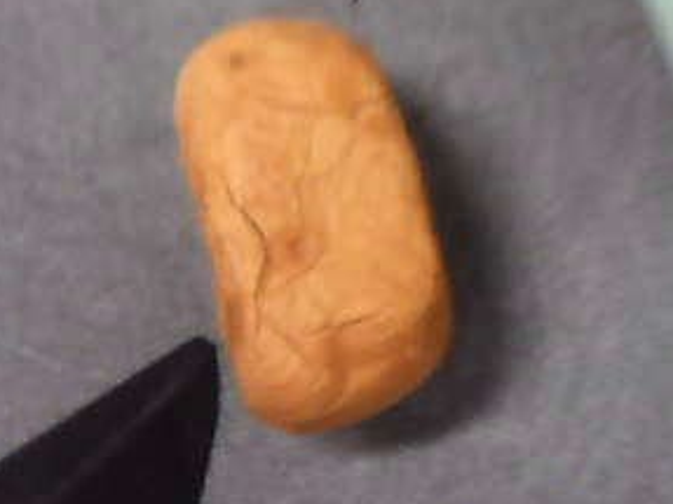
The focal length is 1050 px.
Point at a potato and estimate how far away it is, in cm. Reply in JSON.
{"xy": [298, 155], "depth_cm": 21.5}
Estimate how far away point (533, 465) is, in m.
0.24
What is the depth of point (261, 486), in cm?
23.5
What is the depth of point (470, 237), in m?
0.26
